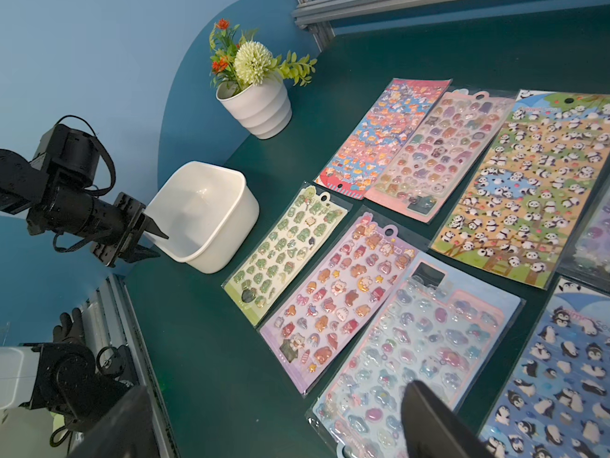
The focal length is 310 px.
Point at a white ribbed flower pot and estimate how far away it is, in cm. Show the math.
Position in the image: (260, 106)
Opposite edges: (230, 112), (290, 104)
Span in pixels = sqrt((290 - 230)^2 + (112 - 104)^2) = 61 px
Physical span: about 11.5 cm
Depth = focal length * physical span / span in pixels = 310 * 11.5 / 61 = 58.4 cm
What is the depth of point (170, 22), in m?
0.60
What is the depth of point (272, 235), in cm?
48.5
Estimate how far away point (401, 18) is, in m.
0.61
